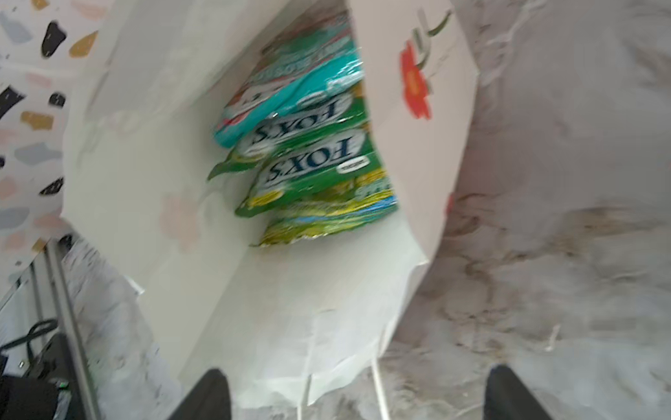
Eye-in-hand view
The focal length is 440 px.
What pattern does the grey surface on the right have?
Marble-like veining
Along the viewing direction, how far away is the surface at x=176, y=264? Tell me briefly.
Close to 307 millimetres.
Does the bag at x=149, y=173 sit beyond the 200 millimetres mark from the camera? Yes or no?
Yes
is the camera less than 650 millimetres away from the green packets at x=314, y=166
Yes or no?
Yes
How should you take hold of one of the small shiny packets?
Pinch it gently by an edge so the wrapper doesn't tear or the contents get crushed.
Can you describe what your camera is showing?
An open white paper bag with a red flower on it lies on a marbled surface, with several green and teal packets inside.
